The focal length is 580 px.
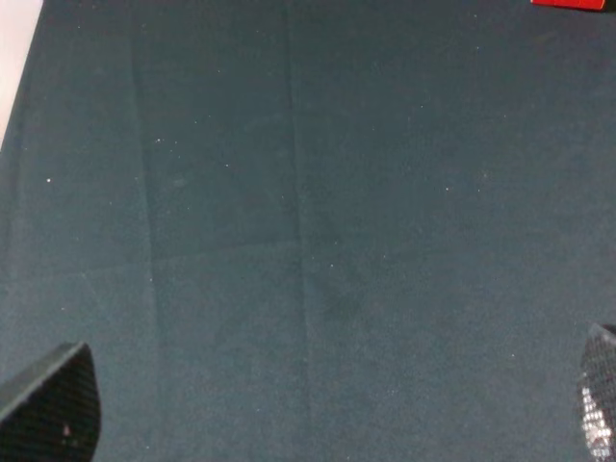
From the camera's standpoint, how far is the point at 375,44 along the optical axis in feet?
1.516

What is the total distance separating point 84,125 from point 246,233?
0.527 ft

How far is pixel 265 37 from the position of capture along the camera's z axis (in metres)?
0.476

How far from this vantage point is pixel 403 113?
1.406 feet

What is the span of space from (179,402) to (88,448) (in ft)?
0.805

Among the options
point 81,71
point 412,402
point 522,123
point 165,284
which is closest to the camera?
point 412,402

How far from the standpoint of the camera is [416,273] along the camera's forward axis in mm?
368

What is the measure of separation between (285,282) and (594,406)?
0.907 ft

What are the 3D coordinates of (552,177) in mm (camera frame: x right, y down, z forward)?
(160, -38, 395)

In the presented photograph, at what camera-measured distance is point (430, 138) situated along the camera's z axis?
417 millimetres

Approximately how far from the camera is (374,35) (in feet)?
1.532

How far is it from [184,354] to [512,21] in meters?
0.350

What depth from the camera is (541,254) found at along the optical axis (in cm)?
36.9

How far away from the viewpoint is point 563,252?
36.9cm

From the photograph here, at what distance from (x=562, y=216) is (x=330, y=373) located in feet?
0.597

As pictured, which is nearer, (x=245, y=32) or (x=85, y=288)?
(x=85, y=288)

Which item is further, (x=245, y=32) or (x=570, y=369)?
(x=245, y=32)

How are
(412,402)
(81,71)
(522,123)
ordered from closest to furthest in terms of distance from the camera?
(412,402)
(522,123)
(81,71)

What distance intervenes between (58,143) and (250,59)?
15.9 cm

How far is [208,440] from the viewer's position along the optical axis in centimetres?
32.6

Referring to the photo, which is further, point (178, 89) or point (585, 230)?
point (178, 89)

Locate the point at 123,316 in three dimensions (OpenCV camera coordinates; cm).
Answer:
(-11.8, 5.1, 36.5)

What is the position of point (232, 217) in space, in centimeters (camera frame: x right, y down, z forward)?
(-5.5, -1.2, 39.6)
